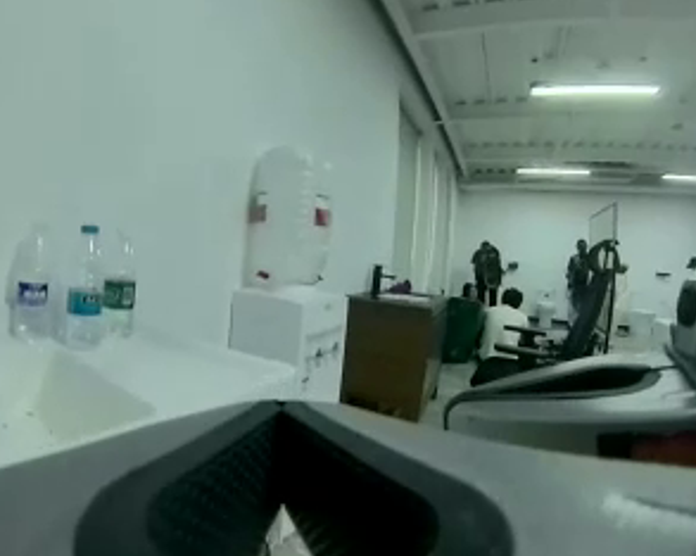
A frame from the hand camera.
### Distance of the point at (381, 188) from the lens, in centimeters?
245.2 cm or so.

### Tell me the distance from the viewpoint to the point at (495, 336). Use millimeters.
Maybe 3443 mm.

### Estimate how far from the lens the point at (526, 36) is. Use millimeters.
Close to 2590 mm.

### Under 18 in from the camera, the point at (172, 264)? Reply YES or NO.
NO.

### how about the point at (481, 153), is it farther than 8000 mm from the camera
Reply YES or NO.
NO.

